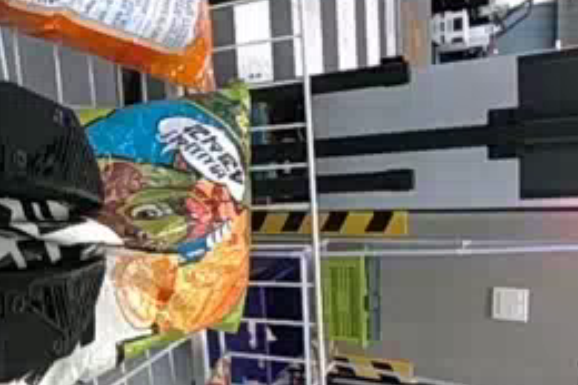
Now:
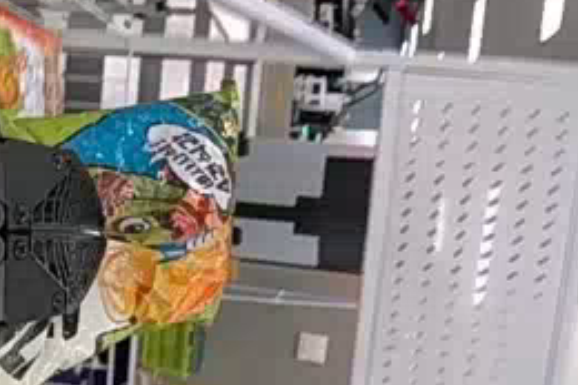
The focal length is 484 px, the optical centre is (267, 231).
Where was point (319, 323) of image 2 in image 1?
[515, 274]
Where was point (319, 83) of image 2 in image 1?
[459, 17]
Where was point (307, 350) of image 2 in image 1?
[504, 307]
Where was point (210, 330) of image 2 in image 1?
[384, 294]
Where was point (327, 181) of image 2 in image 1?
[522, 87]
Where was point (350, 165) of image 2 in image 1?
[549, 65]
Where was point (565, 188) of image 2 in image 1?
out of view
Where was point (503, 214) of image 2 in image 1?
out of view
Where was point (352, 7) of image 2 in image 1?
out of view
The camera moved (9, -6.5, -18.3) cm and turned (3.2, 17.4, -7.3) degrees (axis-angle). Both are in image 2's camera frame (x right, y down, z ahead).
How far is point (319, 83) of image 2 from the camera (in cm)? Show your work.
Match in image 1: (459, 17)
Lens distortion: small
With the camera's turn undone = (459, 17) rotated by (-3.2, -17.4, 7.3) degrees = (322, 78)
Shift in y = 78 − 83 = -5 px, too small to triangulate
Depth ≈ 966.7 cm
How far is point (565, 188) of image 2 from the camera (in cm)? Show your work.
Match in image 1: out of view, so can't triangulate
Depth ≈ 42.3 cm
